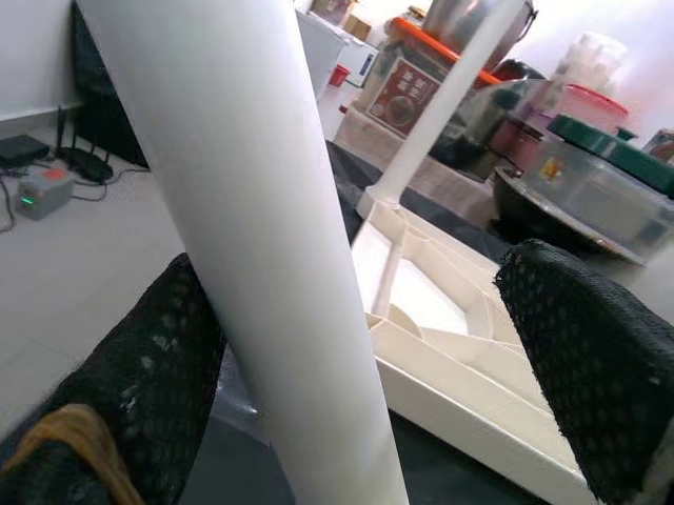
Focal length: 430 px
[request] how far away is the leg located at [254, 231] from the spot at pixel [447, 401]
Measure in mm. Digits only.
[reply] 252
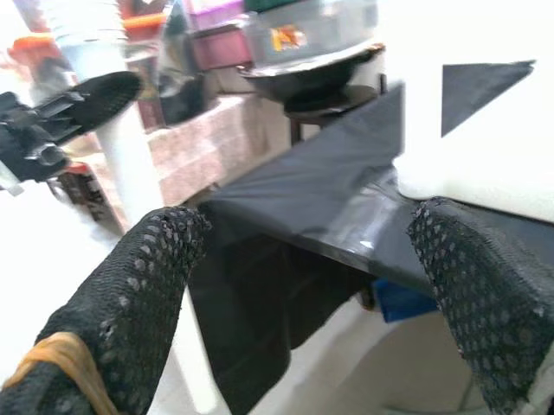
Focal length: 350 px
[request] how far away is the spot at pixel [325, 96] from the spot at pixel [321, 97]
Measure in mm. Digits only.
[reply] 13
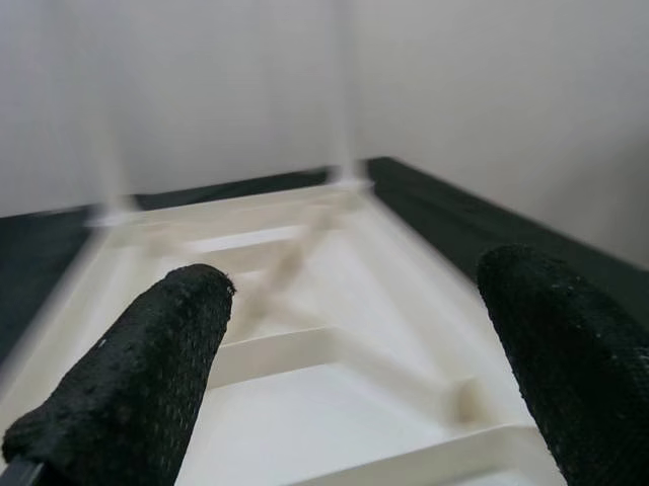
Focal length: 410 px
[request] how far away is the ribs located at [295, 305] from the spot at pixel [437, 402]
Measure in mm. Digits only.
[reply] 141
